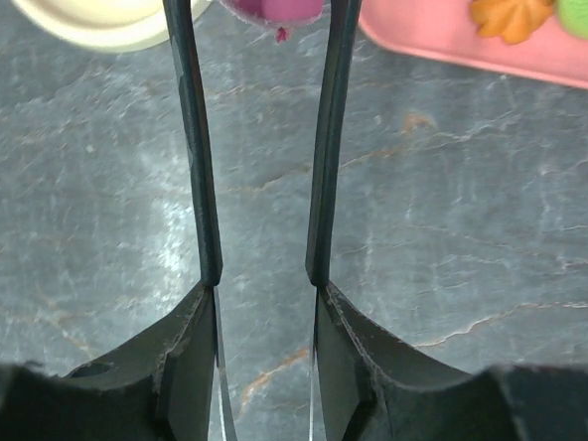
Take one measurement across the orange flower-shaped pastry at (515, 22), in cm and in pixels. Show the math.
Actual size ≈ 3.5 cm
Opposite edges: (475, 22), (543, 22)
Size in pixels = 543 − 475 = 68 px
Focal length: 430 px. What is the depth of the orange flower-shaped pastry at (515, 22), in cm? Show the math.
Depth = focal length × actual size ÷ size in pixels = 430 × 3.5 ÷ 68 = 22.1 cm
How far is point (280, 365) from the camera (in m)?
0.296
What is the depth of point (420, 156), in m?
0.259
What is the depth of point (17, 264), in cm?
31.4
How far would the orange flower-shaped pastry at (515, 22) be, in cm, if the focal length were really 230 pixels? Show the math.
Depth = focal length × actual size ÷ size in pixels = 230 × 3.5 ÷ 68 = 11.8 cm
